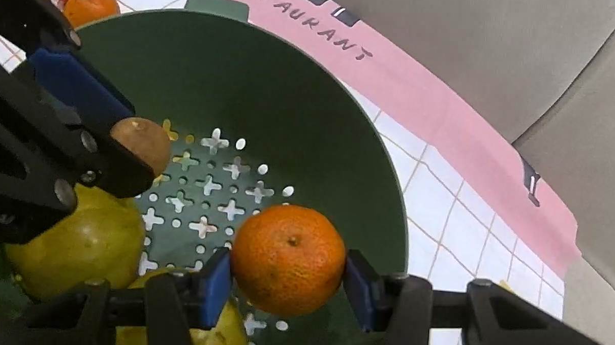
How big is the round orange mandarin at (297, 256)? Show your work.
Actual size ≈ 4.2 cm
Edges: (238, 286), (340, 235)
Apparent size = √((340 - 238)² + (286 - 235)²) = 114 px
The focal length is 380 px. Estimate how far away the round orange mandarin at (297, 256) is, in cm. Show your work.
Distance = focal length · actual size / apparent size = 380 · 4.2 / 114 = 14.0 cm
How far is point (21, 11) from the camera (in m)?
0.095
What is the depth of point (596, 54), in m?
0.307
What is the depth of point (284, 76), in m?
0.196
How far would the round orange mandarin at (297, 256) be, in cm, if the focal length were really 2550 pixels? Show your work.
Distance = focal length · actual size / apparent size = 2550 · 4.2 / 114 = 93.9 cm
